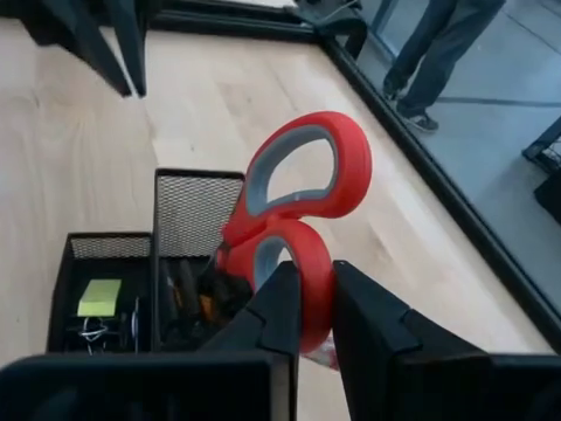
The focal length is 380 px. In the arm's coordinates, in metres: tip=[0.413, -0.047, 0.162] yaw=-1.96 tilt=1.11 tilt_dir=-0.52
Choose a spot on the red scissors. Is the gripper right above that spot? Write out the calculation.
Red scissors: at (264, 228)
Spot straight below the gripper: (312, 274)
Offset right in the image ~ -0.011 m
Offset up in the image ~ 0.025 m
Image right, in the arm's axes = (cos(yaw), sin(yaw)) = (cos(-1.96), sin(-1.96)) = (-0.379, -0.925)
Image up, in the arm's axes = (-sin(yaw), cos(yaw)) = (0.925, -0.379)
Move = offset right * image right + offset up * image up = -0.011 * (-0.379, -0.925) + 0.025 * (0.925, -0.379) = (0.027, 0.001) m
Target = tip + move = (0.413, -0.047) + (0.027, 0.001) = (0.440, -0.046) m
Length of the move = sqrt(0.027**2 + 0.001**2) = 0.027 m
Lined up (within 0.02 m)? 0.027 >= 0.02, so no
